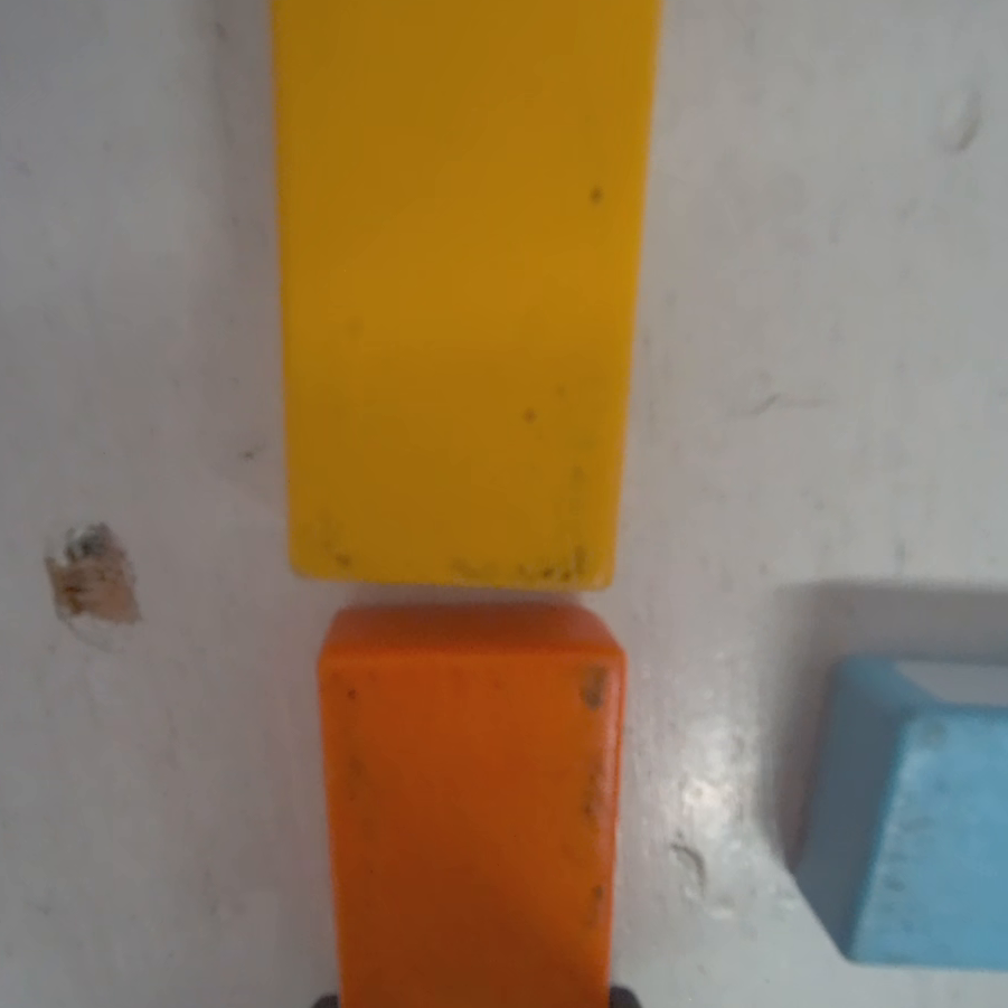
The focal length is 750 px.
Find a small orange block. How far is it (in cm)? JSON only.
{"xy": [469, 864], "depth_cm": 7.1}
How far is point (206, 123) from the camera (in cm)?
6.9
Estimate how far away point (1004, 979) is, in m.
0.10
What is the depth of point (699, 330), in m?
0.07
